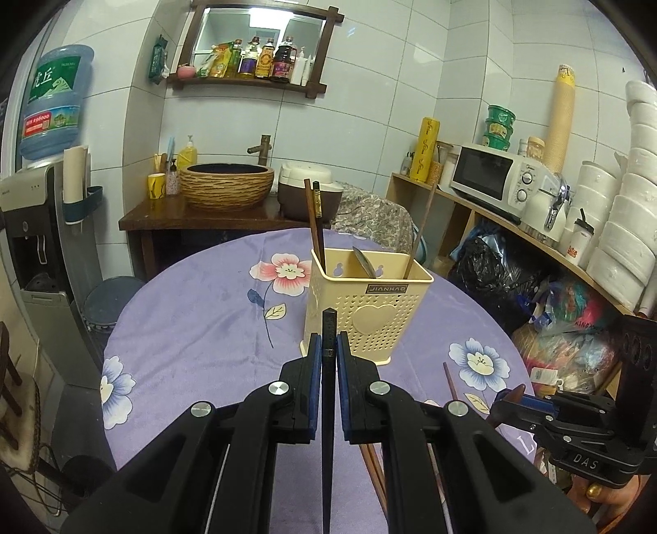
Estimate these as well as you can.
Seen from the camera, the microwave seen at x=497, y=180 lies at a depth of 80.9 cm.
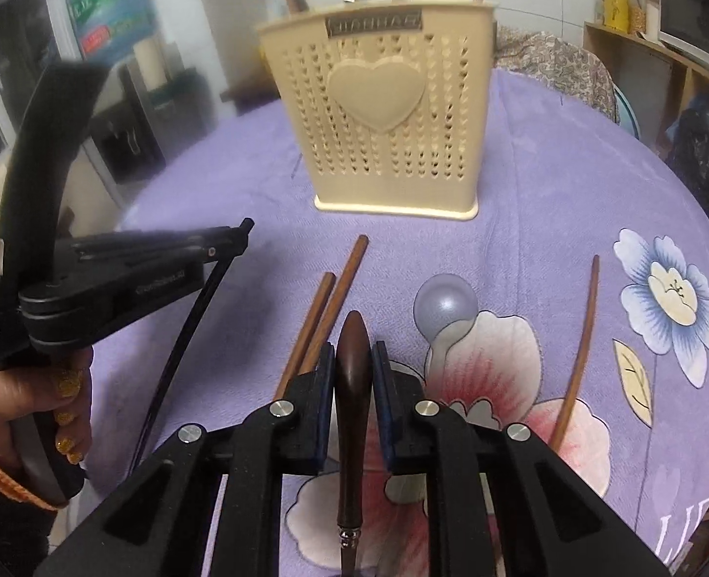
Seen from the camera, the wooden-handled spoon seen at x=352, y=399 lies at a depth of 10.8 cm.
